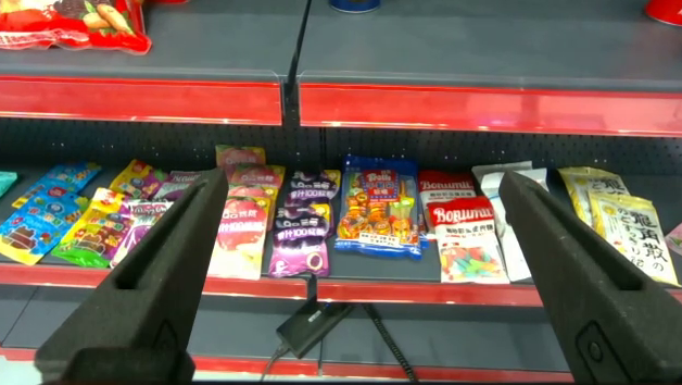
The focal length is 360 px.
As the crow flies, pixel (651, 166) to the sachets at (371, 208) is 0.663 m.
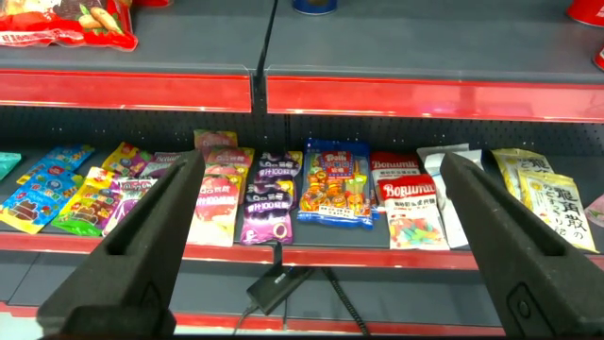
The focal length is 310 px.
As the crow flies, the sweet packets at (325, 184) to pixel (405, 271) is 0.487 m.
